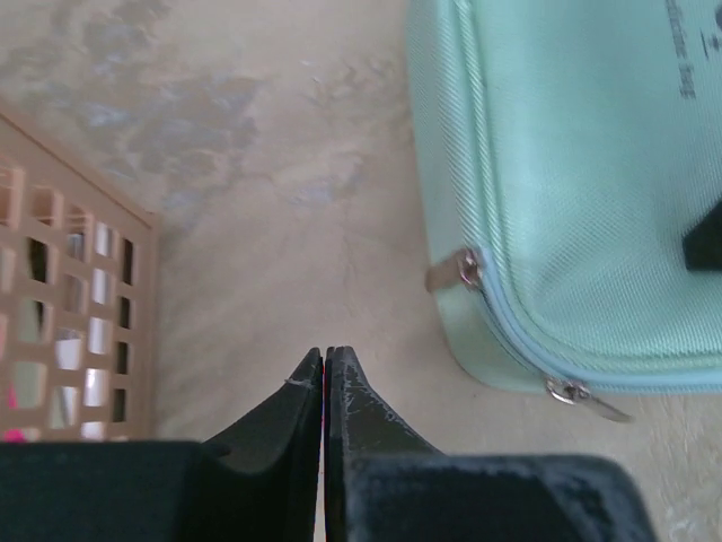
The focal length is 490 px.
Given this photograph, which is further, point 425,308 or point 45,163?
point 425,308

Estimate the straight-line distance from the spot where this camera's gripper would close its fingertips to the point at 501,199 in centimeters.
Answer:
7.8

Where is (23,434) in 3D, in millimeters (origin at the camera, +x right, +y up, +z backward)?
(-107, -52, -151)

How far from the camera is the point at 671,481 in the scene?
22.1cm

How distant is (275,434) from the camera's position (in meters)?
0.083

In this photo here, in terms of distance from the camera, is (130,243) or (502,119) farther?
(130,243)

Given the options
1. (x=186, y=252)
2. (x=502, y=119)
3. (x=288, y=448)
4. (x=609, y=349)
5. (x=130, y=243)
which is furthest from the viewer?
(x=186, y=252)

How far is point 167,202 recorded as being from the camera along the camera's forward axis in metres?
0.262

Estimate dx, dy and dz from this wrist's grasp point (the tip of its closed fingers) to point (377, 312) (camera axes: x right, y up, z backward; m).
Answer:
(0.016, 0.006, -0.096)

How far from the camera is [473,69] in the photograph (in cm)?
17.6

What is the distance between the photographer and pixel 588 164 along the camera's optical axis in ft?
0.539

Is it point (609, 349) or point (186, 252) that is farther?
point (186, 252)

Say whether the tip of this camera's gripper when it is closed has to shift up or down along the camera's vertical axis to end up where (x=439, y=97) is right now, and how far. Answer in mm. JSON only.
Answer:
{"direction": "up", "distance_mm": 90}

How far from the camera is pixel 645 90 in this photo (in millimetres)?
171

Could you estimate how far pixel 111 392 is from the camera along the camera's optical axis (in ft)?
0.659

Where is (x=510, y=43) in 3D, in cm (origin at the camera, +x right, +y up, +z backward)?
(5.5, 8.3, -17.7)

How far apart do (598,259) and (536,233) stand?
0.021m

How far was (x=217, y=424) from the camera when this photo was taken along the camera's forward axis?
232 mm

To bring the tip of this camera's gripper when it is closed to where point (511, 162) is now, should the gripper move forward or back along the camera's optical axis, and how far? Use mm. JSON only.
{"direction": "forward", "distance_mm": 19}

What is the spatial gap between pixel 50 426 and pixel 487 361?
0.161m

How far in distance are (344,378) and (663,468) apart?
192 mm

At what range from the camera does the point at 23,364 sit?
0.519 feet

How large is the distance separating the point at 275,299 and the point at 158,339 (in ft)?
0.204

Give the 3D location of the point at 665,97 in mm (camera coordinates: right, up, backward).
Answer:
(107, 61, -170)

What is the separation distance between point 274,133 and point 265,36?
0.065 metres

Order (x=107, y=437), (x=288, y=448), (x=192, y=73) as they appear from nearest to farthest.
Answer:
(x=288, y=448) → (x=107, y=437) → (x=192, y=73)

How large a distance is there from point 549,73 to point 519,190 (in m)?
0.047
